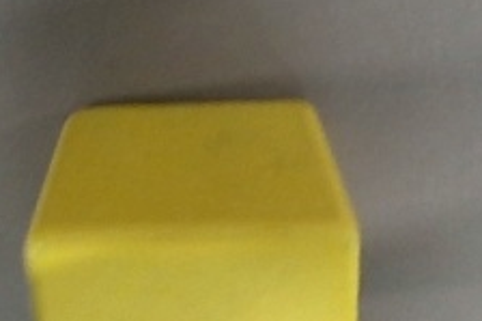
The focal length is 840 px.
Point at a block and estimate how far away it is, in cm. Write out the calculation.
Pixel: (194, 294)
Endpoints: (32, 303), (357, 288)
Apparent span = sqrt((357 - 32)^2 + (303 - 288)^2) = 325 px
True span ≈ 5.0 cm
Distance from the camera = focal length * true span / apparent span = 840 * 5.0 / 325 = 12.9 cm
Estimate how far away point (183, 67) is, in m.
0.17
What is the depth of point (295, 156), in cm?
14.8
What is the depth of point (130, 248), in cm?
12.6
